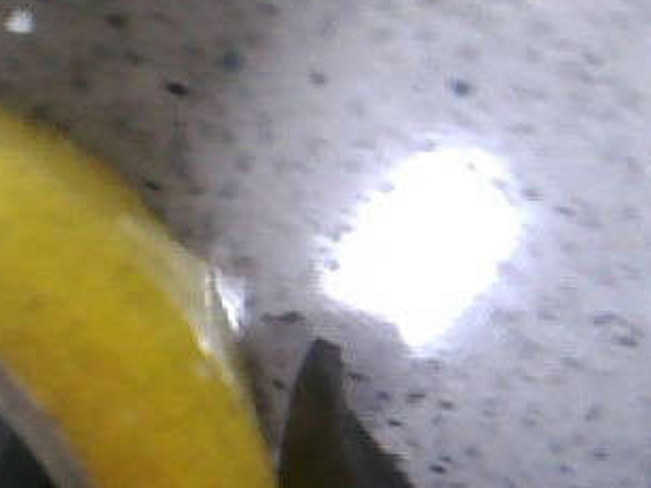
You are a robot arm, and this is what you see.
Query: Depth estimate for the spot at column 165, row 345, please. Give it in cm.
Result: ~8.9 cm
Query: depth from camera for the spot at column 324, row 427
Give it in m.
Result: ~0.112 m
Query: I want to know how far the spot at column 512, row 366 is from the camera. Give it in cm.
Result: ~13.9 cm
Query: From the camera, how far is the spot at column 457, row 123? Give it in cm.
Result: ~13.5 cm
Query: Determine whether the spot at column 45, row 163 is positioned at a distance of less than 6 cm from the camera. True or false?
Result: False
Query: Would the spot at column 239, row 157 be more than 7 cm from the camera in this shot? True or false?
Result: True
